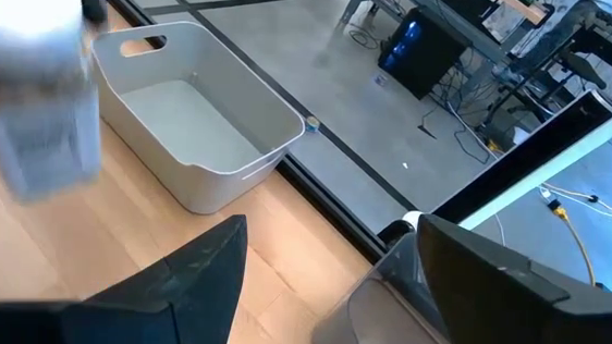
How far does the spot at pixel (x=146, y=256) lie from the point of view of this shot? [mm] 308 millimeters
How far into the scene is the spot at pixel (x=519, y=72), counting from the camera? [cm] 281.3 centimeters
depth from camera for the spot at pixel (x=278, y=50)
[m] 2.288 meters
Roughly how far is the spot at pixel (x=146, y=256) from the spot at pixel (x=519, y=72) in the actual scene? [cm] 321.5 centimeters
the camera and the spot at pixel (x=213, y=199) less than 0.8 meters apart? yes
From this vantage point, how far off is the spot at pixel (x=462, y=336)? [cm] 8.6 centimeters
